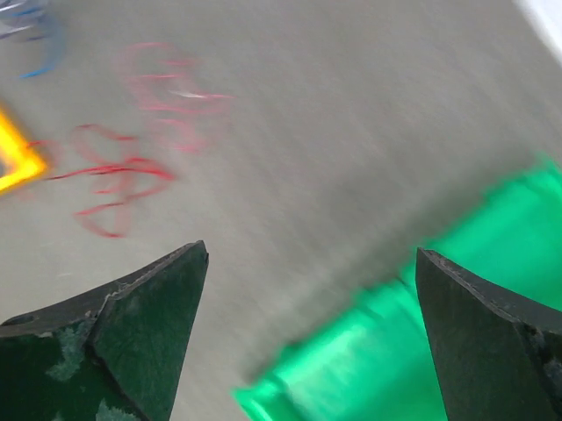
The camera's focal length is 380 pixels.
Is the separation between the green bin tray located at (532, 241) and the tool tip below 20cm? no
